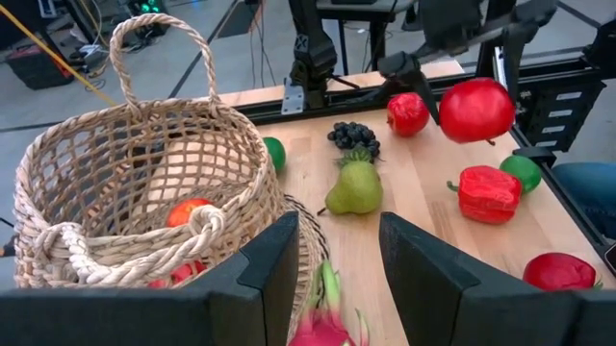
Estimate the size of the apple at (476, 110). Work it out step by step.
Actual size ~ 7.0 cm
Edge pixels: (473, 79), (480, 140)
Size in pixels = sqrt((480 - 473)**2 + (140 - 79)**2) = 61 px
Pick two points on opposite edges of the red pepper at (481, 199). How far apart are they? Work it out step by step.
Actual size ~ 7.9 cm
Edge pixels: (476, 220), (490, 166)
Size in pixels = sqrt((490 - 476)**2 + (220 - 166)**2) = 56 px
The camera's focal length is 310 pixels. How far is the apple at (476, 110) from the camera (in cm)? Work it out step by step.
Distance from the camera = focal length * actual size / size in pixels = 310 * 7.0 / 61 = 35.6 cm
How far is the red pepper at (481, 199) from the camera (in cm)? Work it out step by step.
Distance from the camera = focal length * actual size / size in pixels = 310 * 7.9 / 56 = 43.7 cm
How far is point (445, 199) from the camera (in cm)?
49.0
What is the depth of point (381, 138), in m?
0.624
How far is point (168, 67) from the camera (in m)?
3.478
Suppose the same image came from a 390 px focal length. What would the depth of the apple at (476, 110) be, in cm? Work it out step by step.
Distance from the camera = focal length * actual size / size in pixels = 390 * 7.0 / 61 = 44.8 cm
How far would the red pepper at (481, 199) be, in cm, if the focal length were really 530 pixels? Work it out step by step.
Distance from the camera = focal length * actual size / size in pixels = 530 * 7.9 / 56 = 74.8 cm
